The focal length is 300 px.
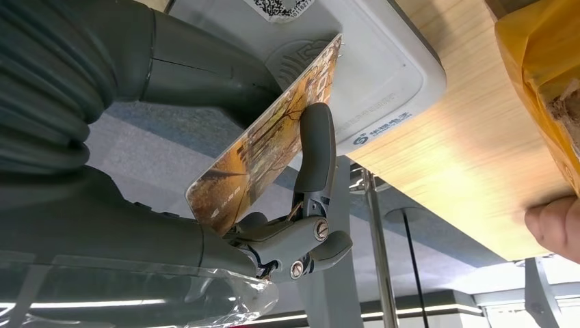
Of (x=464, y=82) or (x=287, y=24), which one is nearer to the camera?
(x=287, y=24)

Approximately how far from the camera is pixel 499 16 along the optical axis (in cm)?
12.8

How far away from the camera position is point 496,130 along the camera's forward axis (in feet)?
0.695

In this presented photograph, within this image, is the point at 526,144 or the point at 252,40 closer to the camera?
the point at 252,40

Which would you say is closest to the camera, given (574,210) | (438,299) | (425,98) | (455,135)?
(425,98)

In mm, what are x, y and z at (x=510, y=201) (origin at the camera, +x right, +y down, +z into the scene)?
(234, 35, 308)

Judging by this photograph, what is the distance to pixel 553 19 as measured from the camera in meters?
0.105

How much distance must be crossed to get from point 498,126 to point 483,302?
6.161m

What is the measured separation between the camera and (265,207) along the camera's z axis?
2116mm

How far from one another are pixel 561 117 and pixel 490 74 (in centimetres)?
8.6

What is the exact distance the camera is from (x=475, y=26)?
0.146 m

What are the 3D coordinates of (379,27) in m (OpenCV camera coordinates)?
(0.036, -0.055, 0.115)

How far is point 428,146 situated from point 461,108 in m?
0.042

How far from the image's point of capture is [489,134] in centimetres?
21.6

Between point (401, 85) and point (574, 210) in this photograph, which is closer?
point (401, 85)

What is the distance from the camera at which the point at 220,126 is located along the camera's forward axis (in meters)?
1.332

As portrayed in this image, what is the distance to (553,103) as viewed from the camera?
99 mm

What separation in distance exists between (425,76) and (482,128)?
10.9 centimetres

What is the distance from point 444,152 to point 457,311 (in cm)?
544.1

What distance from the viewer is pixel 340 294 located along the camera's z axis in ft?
3.606

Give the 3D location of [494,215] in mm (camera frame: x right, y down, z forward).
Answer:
(237, 55, 337)

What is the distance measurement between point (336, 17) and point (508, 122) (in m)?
0.167

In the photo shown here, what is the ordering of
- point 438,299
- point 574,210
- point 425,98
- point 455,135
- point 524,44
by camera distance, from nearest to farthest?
point 524,44 → point 425,98 → point 455,135 → point 574,210 → point 438,299
